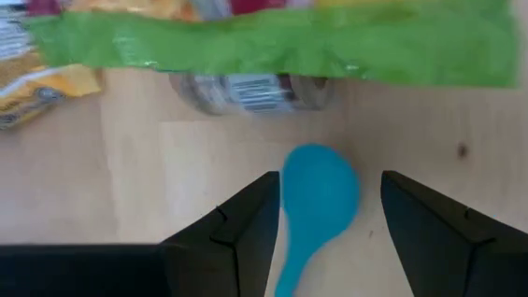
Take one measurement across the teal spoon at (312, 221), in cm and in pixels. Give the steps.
True size ≈ 3.1 cm
Edges: (286, 220), (351, 223)
Size in the image = sqrt((351 - 286)^2 + (223 - 220)^2) = 65 px
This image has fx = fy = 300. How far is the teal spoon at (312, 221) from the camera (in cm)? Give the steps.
Depth = focal length * true size / size in the image = 300 * 3.1 / 65 = 14.3 cm
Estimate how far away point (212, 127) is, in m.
0.159
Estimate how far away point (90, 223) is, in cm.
21.2
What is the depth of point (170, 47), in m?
0.078
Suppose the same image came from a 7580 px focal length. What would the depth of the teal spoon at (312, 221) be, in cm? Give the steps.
Depth = focal length * true size / size in the image = 7580 * 3.1 / 65 = 361.5 cm
